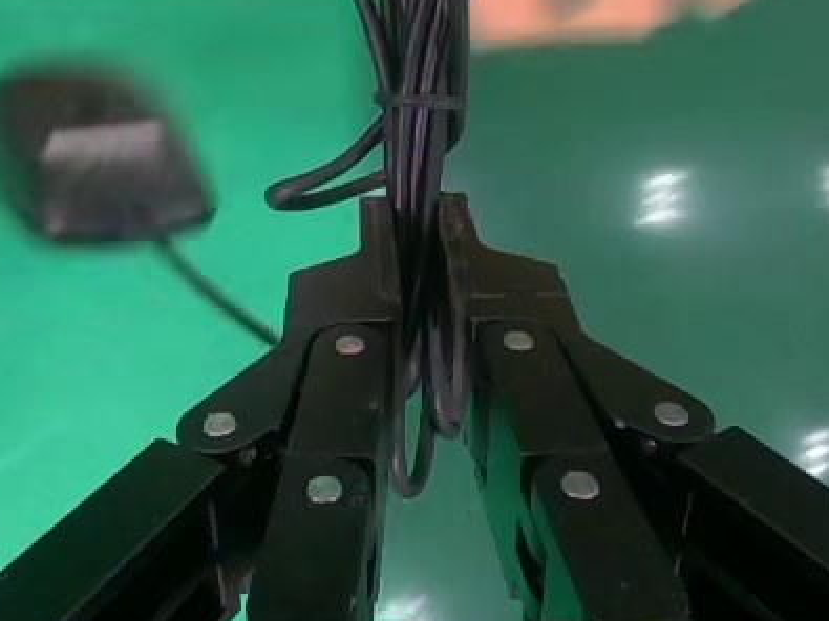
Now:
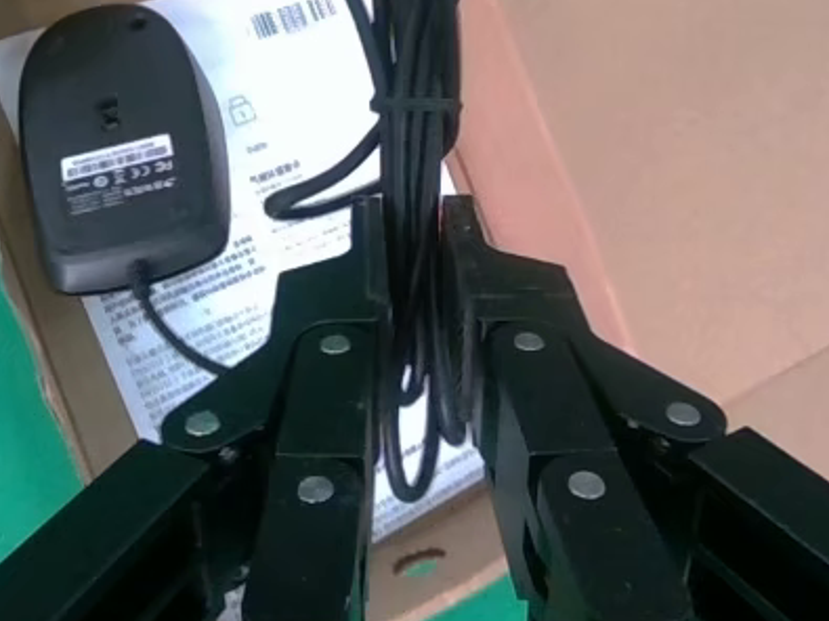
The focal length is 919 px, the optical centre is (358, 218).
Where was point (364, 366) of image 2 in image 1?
on the gripper
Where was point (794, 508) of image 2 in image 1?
on the gripper
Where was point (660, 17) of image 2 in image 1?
out of view
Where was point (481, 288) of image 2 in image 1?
on the gripper
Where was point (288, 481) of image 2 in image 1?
on the gripper
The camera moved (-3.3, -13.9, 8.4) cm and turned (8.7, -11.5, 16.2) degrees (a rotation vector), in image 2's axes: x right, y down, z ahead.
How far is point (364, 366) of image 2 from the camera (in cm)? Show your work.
Match in image 1: it moves with the camera, so can't triangulate
Estimated depth: about 11.0 cm
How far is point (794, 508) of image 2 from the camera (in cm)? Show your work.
Match in image 1: it moves with the camera, so can't triangulate
Estimated depth: about 8.6 cm
